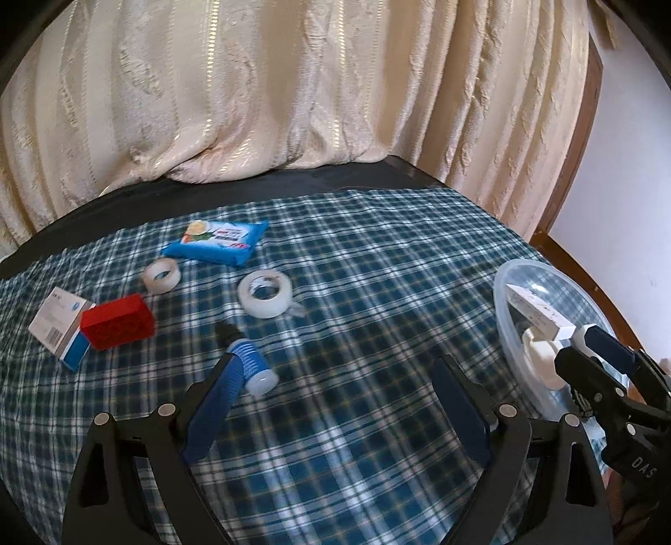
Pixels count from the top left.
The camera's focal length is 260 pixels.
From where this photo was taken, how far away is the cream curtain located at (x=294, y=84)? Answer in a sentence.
In this image, the depth of the cream curtain located at (x=294, y=84) is roughly 291 millimeters.
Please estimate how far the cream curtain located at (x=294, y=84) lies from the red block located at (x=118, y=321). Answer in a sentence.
The Euclidean distance from the cream curtain located at (x=294, y=84) to the red block located at (x=118, y=321) measures 367 millimeters.
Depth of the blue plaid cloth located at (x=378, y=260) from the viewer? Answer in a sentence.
The blue plaid cloth located at (x=378, y=260) lies at roughly 263 millimeters from the camera.
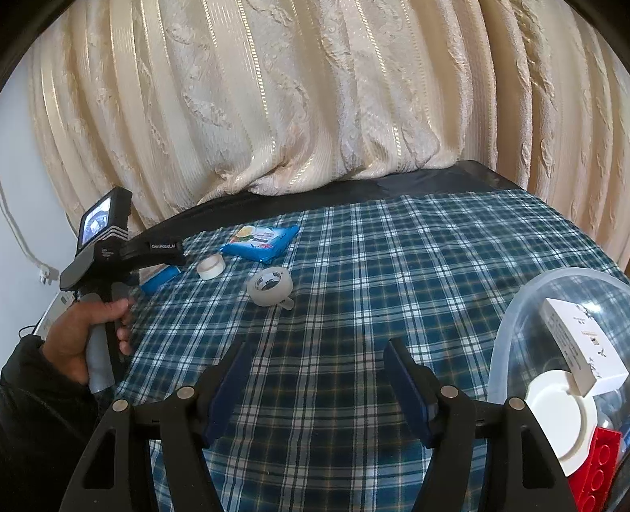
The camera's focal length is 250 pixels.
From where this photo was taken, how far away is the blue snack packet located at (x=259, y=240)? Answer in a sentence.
In this image, the depth of the blue snack packet located at (x=259, y=240) is roughly 287 millimeters.
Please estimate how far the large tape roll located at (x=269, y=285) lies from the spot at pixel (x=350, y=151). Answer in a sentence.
The Euclidean distance from the large tape roll located at (x=269, y=285) to the spot at pixel (x=350, y=151) measures 271 millimeters.
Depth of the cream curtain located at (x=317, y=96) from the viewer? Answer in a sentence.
The cream curtain located at (x=317, y=96) lies at roughly 392 millimeters from the camera.
